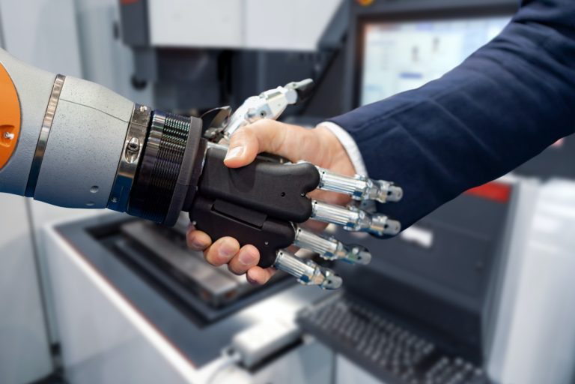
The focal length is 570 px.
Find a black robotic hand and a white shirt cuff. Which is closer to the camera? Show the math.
Black robotic hand: pixel (281, 197), depth ≈ 44.0 cm
White shirt cuff: pixel (347, 146), depth ≈ 53.2 cm
Depths: 44.0 < 53.2
Answer: black robotic hand
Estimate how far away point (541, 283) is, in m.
0.677
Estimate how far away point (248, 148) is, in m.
0.441
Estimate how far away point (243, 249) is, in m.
0.454
